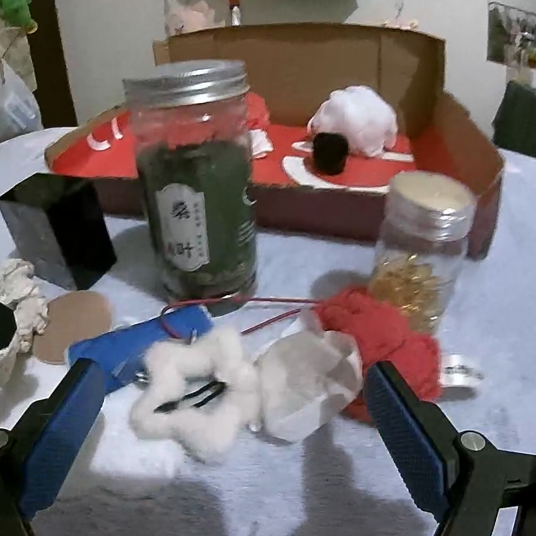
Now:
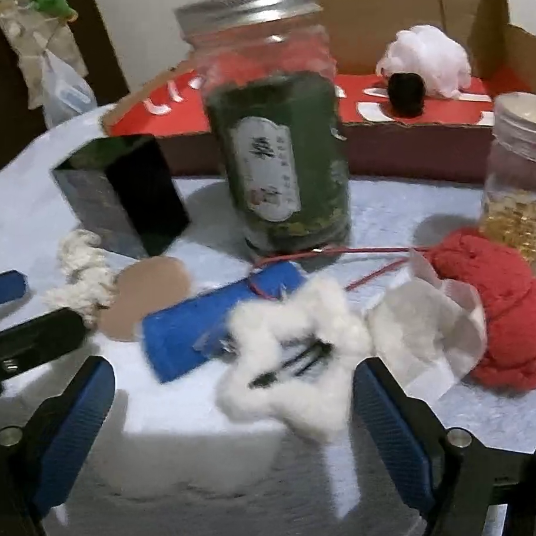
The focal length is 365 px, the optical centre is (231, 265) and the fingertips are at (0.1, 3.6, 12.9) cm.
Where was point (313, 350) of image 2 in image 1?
[213, 386]
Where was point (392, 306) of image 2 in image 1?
[280, 352]
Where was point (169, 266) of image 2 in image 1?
[95, 300]
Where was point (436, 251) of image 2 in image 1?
[326, 305]
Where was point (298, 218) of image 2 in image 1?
[207, 269]
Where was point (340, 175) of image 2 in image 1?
[248, 234]
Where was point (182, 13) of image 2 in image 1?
[128, 84]
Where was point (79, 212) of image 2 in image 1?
[18, 241]
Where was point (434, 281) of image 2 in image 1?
[319, 332]
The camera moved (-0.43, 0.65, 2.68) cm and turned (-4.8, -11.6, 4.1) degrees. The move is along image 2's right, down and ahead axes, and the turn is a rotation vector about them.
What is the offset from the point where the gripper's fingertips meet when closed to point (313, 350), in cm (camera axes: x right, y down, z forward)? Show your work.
In image 1: (213, 386)
Lens distortion: too large to triangulate
Depth: about 13.1 cm
Right of the camera = (x - centre x) * depth / focal length = (313 - 231) * 13.1 / 365 = 2.9 cm
Down from the camera = (y - centre y) * depth / focal length = (350 - 265) * 13.1 / 365 = 3.1 cm
Offset = (right, down, depth) - fingertips = (2.9, 3.1, 13.1) - (0.1, 3.6, 12.9) = (2.8, -0.5, 0.2) cm
Between the fingers? maybe
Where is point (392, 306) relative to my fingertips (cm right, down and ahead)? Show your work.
In image 1: (280, 352)
Lens distortion: too large to triangulate
Depth: about 12.2 cm
Right of the camera: about 5.8 cm
Down from the camera: about 1.5 cm
Offset = (right, down, depth) - fingertips = (5.8, 1.5, 12.2) - (0.1, 3.6, 12.9) = (5.7, -2.1, -0.7) cm
Between the fingers? no
